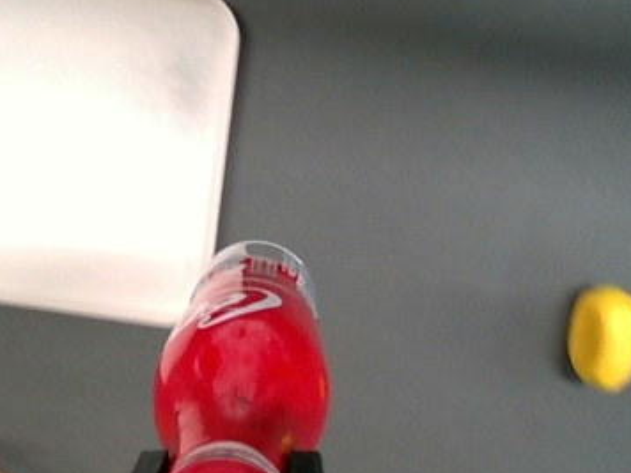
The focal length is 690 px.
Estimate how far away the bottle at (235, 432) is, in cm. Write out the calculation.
Physical span ≈ 4.3 cm
Edge pixels: (158, 430), (320, 435)
Span in the image = √((320 - 158)² + (435 - 430)²) = 162 px
Depth = focal length × physical span / span in the image = 690 × 4.3 / 162 = 18.3 cm
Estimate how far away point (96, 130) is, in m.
0.557
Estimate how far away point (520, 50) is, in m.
0.535
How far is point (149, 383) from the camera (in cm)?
59.5
